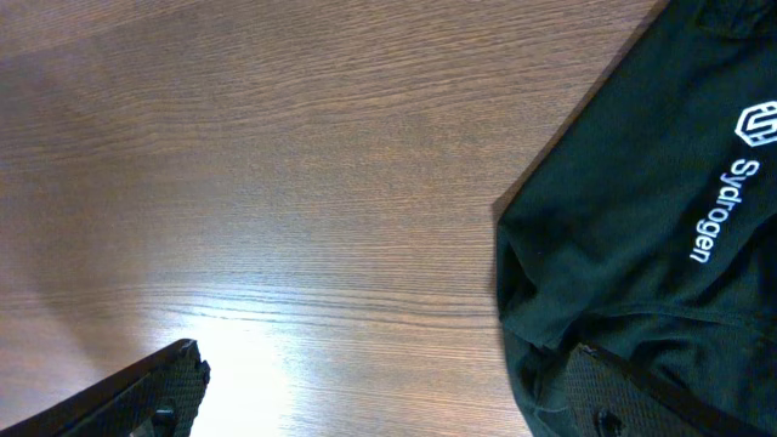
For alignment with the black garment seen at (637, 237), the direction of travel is right.
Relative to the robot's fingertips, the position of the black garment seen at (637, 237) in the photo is higher.
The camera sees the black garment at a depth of 24.7 cm.
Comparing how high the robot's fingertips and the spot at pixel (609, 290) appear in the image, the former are lower.
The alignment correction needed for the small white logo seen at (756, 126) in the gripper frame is 20.3 cm right and 2.7 cm up.
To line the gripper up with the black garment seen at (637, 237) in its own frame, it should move 15.9 cm right and 4.3 cm down.
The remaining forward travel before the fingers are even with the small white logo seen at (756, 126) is 14.5 cm.
